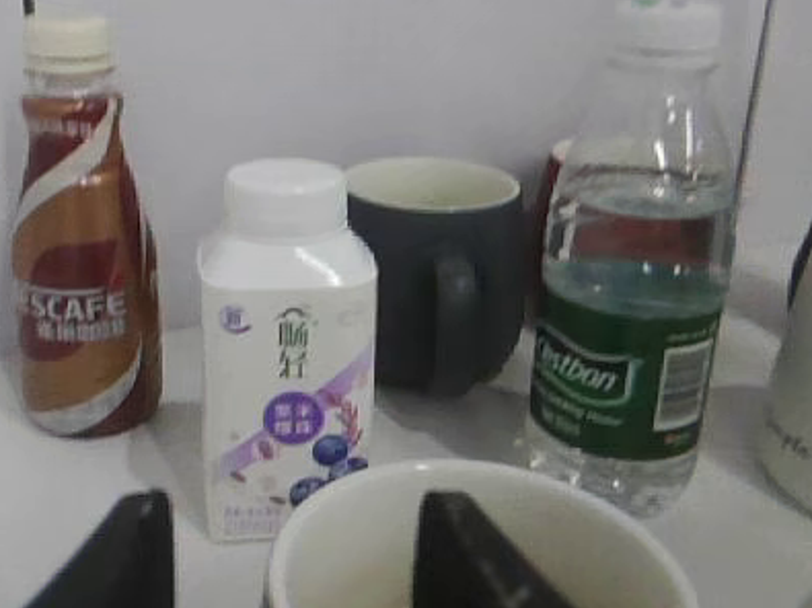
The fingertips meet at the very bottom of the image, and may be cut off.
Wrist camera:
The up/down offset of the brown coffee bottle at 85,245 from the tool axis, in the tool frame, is 3.9 cm down.
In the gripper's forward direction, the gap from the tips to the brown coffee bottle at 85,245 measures 24.9 cm.
